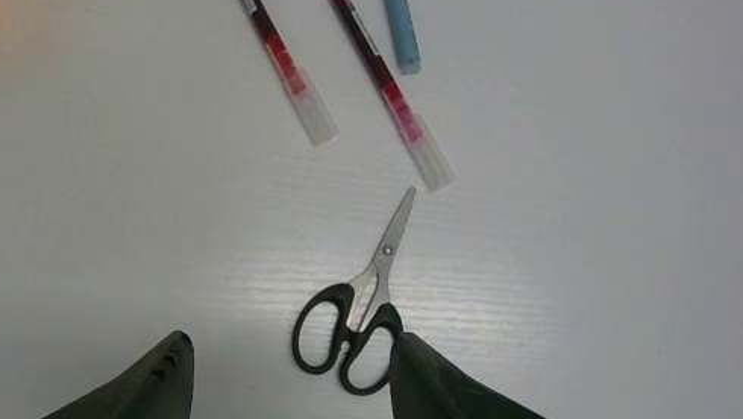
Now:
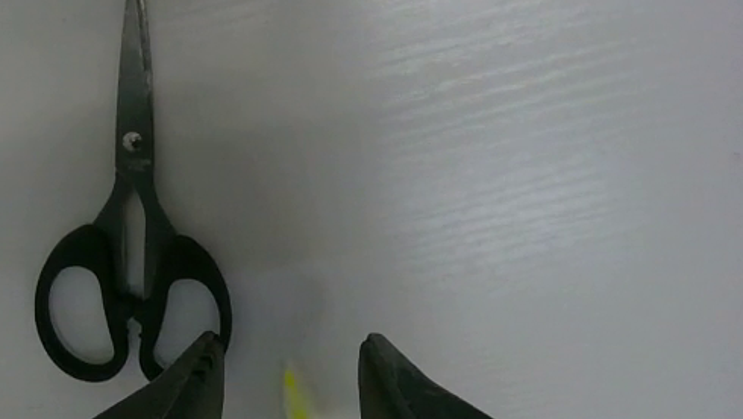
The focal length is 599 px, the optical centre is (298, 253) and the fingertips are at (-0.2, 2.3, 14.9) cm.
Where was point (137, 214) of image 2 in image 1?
[373, 286]
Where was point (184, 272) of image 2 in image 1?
[385, 323]
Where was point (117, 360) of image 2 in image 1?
[327, 365]
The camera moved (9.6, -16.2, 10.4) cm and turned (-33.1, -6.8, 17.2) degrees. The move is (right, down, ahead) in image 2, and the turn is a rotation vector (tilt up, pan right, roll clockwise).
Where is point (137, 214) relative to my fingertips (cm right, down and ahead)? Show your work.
Match in image 1: (373, 286)
Lens distortion: small
Corrected for the turn = (373, 286) rotated by (33.1, 6.8, -17.2) degrees = (414, -134)
Shift in y = -134 - 214 = -348 px
Pixels from centre = -134 - 253 = -387 px
Depth = (focal length × move down - pixels from centre × move ahead) / shift = (599 × (-16.2) - (-387) × 10.4) / (-348) = (-9703.8 - (-4024.8)) / (-348) = -5679 / (-348) = 16.3 cm
Right of the camera = (x - centre x) × depth / focal length = (137 - 298) × 16.3 / 599 = -4.4 cm
Down from the camera = (y - centre y) × depth / focal length = (214 - 253) × 16.3 / 599 = -1.1 cm
From the fingertips = (right, down, depth) - fingertips = (-4.4, -1.1, 16.3) - (-0.2, 2.3, 14.9) = (-4.2, -3.4, 1.4) cm
If I closed now, would that point be between the fingertips? no
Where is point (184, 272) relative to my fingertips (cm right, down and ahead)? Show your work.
Match in image 1: (385, 323)
Lens distortion: small
Corrected for the turn = (385, 323) rotated by (33.1, 6.8, -17.2) degrees = (437, -91)
Shift in y = -91 - 272 = -363 px
Pixels from centre = -91 - 253 = -344 px
Depth = (focal length × move down - pixels from centre × move ahead) / shift = (599 × (-16.2) - (-344) × 10.4) / (-363) = (-9703.8 - (-3577.6)) / (-363) = -6126.2 / (-363) = 16.9 cm
Right of the camera = (x - centre x) × depth / focal length = (184 - 298) × 16.9 / 599 = -3.2 cm
Down from the camera = (y - centre y) × depth / focal length = (272 - 253) × 16.9 / 599 = 0.5 cm
From the fingertips = (right, down, depth) - fingertips = (-3.2, 0.5, 16.9) - (-0.2, 2.3, 14.9) = (-3.0, -1.8, 2.0) cm
If I closed now, would that point be between the fingertips? no
